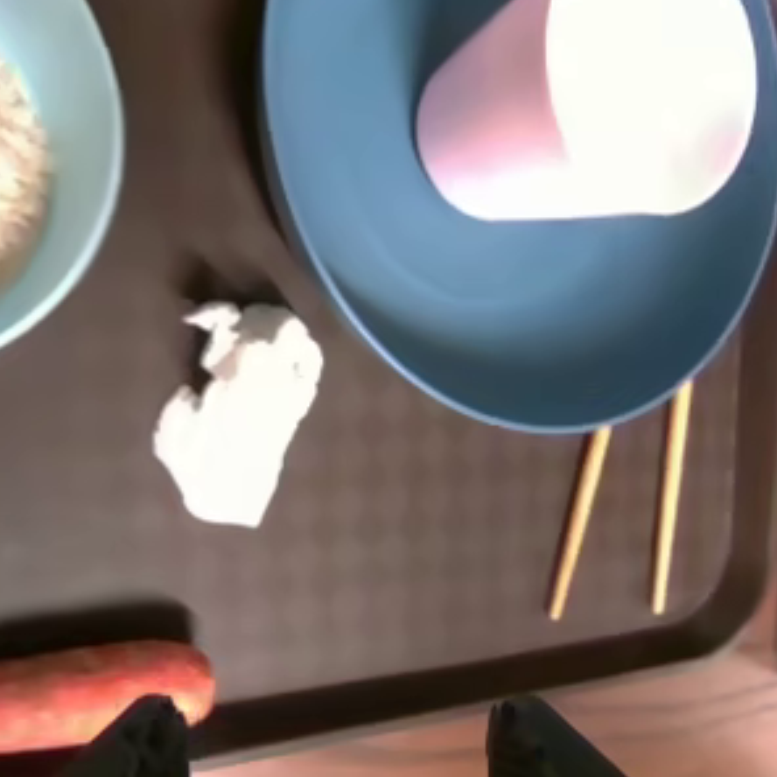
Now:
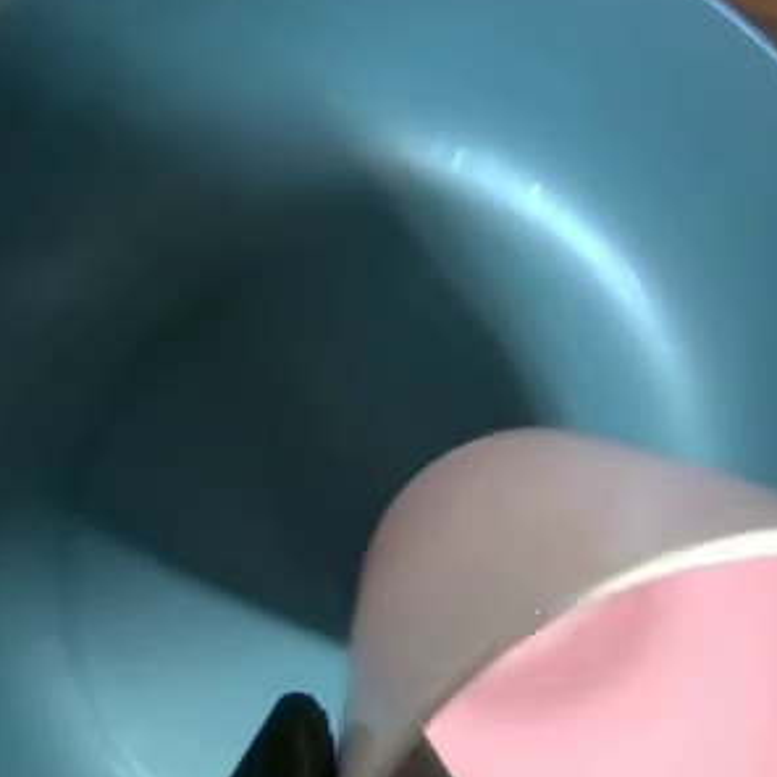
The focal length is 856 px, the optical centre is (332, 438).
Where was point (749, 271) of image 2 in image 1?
hidden
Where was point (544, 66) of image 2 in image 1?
out of view
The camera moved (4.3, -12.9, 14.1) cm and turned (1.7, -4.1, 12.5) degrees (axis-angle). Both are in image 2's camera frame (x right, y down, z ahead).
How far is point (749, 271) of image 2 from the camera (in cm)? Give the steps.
In image 1: hidden, so can't triangulate
Depth: about 16.3 cm
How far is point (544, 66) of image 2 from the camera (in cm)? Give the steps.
In image 1: out of view, so can't triangulate
Depth: about 15.3 cm
